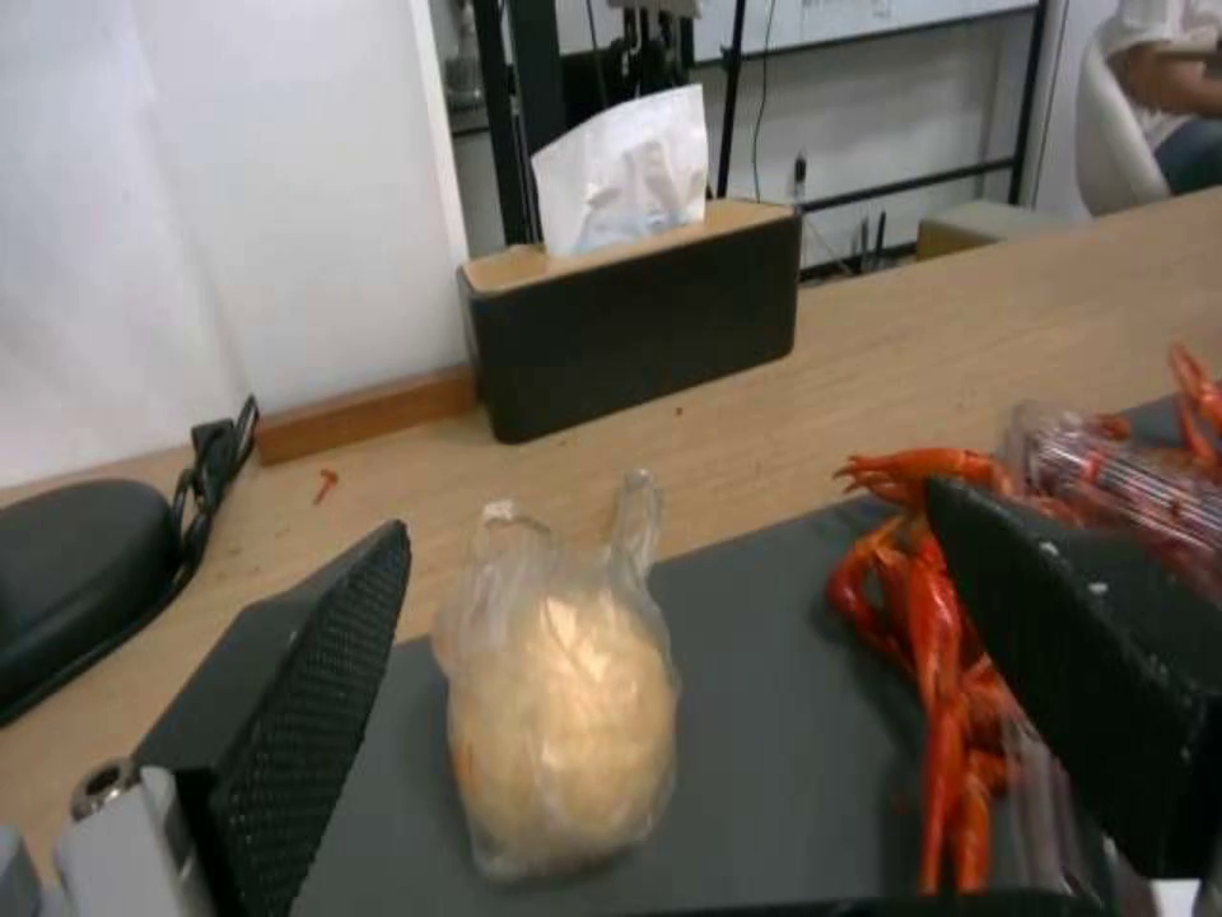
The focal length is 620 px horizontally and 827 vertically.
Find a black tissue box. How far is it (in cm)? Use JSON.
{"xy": [630, 312], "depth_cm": 38.4}
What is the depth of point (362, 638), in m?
0.100
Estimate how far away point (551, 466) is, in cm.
36.8
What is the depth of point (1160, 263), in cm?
48.3
